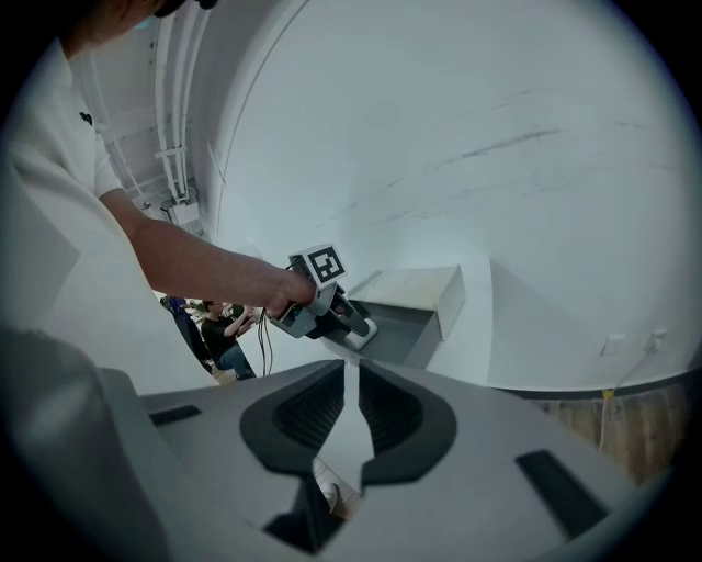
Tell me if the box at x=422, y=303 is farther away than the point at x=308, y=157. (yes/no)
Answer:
no
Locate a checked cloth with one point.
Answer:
no checked cloth in view
